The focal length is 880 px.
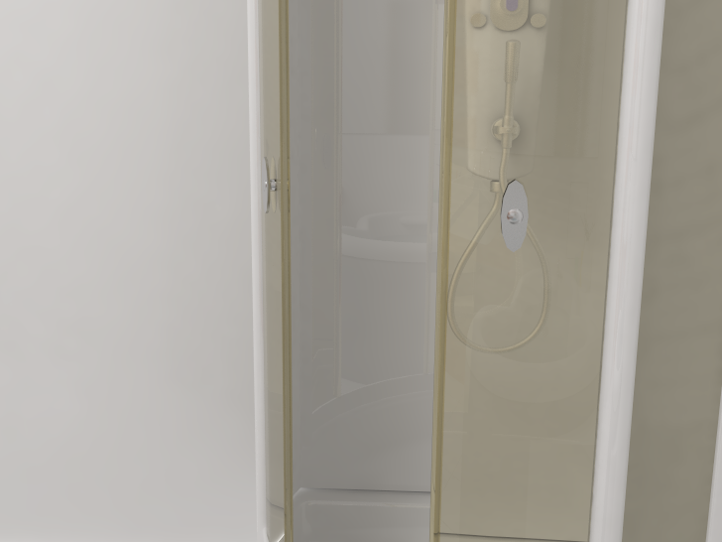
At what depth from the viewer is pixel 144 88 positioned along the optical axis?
2234 mm

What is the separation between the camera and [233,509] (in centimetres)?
245

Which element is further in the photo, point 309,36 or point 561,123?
point 309,36

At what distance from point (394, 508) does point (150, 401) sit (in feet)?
2.37

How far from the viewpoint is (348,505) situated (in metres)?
2.33

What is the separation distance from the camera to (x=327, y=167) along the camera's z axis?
2217 mm

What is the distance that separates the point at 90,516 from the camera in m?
2.48

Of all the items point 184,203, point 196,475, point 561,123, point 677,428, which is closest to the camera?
point 561,123

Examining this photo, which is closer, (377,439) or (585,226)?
(585,226)

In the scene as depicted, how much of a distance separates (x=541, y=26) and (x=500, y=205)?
0.88 ft

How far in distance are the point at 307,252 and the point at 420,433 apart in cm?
57

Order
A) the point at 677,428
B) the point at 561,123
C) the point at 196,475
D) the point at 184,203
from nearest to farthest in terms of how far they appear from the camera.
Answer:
the point at 561,123
the point at 677,428
the point at 184,203
the point at 196,475

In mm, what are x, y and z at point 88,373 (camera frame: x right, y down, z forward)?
(-738, 279, 2397)

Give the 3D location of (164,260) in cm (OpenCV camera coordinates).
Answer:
(-52, -3, 232)

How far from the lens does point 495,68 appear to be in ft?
4.30

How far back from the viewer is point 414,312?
89.6 inches

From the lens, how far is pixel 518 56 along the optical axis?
4.25 ft

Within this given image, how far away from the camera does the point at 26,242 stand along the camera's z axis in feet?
7.66

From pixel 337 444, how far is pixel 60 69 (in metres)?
1.20

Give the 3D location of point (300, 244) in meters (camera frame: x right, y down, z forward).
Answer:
(-0.16, -0.07, 2.26)

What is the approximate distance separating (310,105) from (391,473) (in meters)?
0.99

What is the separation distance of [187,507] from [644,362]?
152 cm
